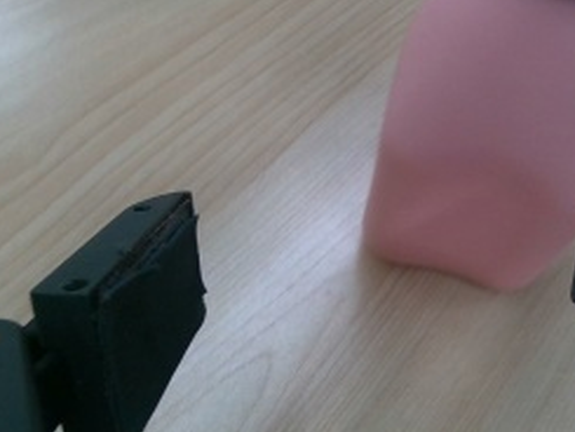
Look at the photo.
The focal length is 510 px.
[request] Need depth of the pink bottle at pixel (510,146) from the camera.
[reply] About 123 mm.
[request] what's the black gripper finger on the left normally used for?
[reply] gripping and holding things
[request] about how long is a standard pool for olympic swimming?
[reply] an olympic swimming pool is 50 metres long.
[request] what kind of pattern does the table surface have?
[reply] light wood grain
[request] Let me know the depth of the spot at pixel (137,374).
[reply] 84 mm or so.
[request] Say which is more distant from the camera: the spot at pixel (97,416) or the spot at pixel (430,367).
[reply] The farther one is the spot at pixel (430,367).
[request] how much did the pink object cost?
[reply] i can't tell its price from a photo.
